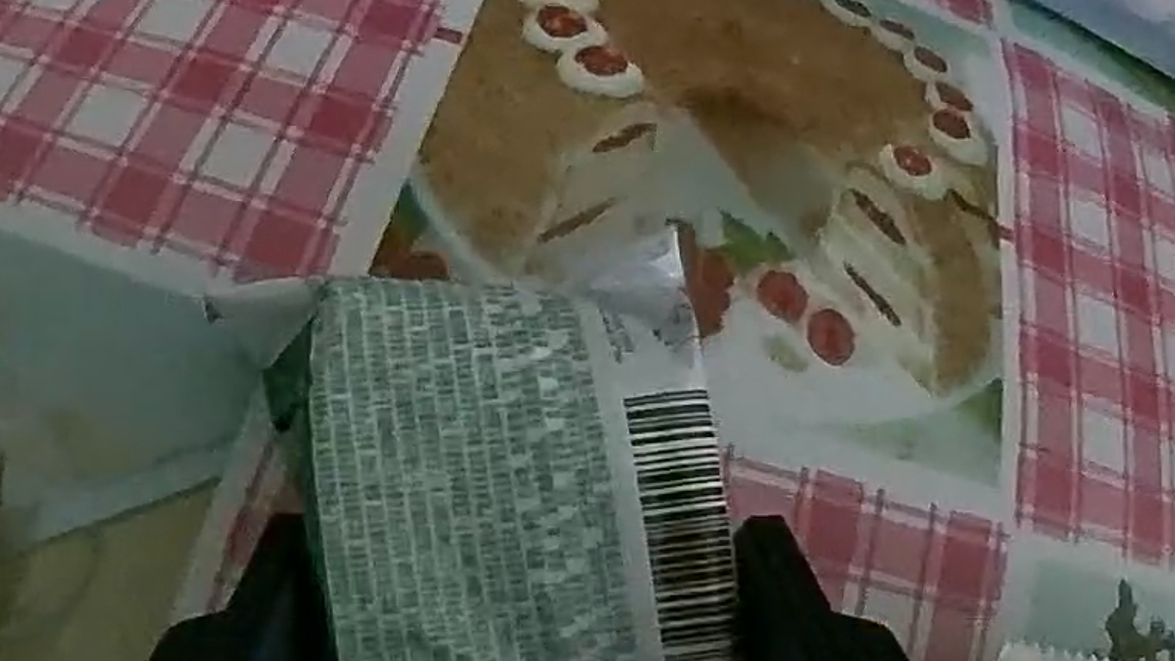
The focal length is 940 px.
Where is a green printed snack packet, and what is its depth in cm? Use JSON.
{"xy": [502, 459], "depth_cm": 10.7}
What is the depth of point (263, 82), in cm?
16.1
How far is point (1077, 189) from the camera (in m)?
0.184
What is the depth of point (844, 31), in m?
0.191
